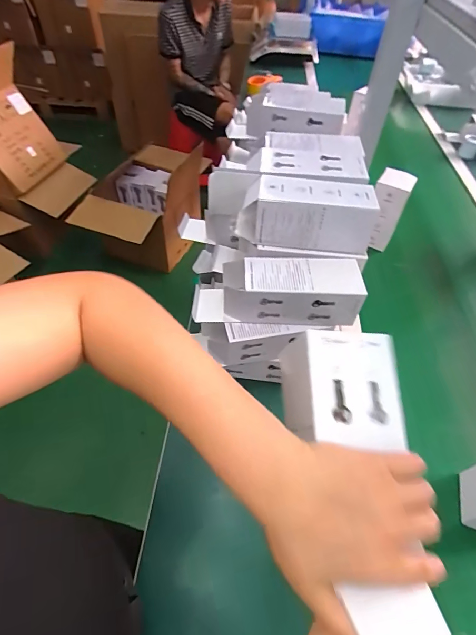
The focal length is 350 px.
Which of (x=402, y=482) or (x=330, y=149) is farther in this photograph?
(x=330, y=149)

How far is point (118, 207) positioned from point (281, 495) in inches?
65.33

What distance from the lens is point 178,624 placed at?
1.501 feet

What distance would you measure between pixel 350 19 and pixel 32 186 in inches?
82.00

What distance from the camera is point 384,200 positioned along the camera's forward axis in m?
0.81

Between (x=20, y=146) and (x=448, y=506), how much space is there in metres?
2.10

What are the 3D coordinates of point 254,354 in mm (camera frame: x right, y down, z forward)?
(25, 56, 543)

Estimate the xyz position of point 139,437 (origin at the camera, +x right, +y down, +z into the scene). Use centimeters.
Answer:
(-28.9, 35.3, 104.5)

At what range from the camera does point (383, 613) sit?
0.21m

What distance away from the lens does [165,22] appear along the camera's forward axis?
1.81m

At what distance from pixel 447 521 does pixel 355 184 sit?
49.9 centimetres

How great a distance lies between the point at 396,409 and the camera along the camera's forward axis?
26.6 cm

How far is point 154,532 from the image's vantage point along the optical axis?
0.51 metres

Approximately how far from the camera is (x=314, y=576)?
20.3cm

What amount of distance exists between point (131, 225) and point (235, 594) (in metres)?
1.44

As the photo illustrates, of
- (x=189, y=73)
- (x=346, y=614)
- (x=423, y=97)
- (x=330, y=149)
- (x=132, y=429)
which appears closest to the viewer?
(x=346, y=614)

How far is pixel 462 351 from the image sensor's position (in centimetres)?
74.0

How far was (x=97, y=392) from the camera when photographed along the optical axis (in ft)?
3.34

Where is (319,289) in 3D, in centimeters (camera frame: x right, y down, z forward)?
(11.0, -3.7, 47.5)

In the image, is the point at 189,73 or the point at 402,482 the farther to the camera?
the point at 189,73

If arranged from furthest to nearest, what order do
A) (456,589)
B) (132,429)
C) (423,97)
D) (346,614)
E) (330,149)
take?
(423,97)
(132,429)
(330,149)
(456,589)
(346,614)

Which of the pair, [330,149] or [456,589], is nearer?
[456,589]

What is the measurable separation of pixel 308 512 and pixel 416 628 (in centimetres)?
9.1
